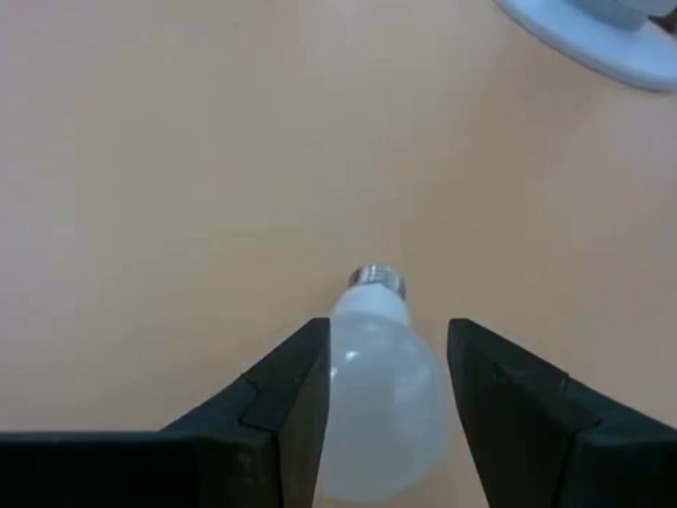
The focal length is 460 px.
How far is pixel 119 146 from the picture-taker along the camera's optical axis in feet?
0.694

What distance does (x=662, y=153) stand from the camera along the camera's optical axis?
0.424 m

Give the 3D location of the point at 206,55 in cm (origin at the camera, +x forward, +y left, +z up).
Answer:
(28.0, 8.0, 12.1)

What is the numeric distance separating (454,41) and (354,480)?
415 mm

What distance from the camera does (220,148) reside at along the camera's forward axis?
0.232m

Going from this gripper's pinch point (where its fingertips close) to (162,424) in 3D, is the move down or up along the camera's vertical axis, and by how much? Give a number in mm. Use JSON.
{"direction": "down", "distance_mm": 34}

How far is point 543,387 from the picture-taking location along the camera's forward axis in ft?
0.226

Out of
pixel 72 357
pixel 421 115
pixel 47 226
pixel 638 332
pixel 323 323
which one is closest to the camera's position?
pixel 323 323

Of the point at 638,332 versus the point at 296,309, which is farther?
the point at 638,332

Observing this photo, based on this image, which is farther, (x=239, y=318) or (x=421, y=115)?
(x=421, y=115)

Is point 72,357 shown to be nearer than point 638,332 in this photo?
Yes

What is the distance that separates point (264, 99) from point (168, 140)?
7.0cm

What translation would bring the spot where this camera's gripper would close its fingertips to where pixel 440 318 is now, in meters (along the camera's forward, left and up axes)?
(0.099, -0.034, -0.009)

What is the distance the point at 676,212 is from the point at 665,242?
0.057 metres

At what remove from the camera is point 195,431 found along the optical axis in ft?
0.184

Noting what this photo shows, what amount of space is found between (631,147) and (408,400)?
393 mm

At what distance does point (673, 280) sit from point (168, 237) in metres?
0.311

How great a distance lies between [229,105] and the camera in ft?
0.841

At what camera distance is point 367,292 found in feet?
0.567

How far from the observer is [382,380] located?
0.140 meters

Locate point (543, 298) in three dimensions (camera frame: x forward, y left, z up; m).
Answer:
(0.240, -0.110, -0.024)

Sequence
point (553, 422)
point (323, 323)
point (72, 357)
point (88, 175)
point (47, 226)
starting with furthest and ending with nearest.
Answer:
point (88, 175)
point (47, 226)
point (72, 357)
point (323, 323)
point (553, 422)

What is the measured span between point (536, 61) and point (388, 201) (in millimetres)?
335

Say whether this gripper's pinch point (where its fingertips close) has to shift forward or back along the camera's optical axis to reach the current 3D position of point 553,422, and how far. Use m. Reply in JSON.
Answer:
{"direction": "back", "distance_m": 0.048}

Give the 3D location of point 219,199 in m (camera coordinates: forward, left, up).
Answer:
(0.210, 0.054, 0.025)

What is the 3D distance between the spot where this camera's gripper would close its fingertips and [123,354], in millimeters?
97

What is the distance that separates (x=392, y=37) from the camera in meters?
0.391
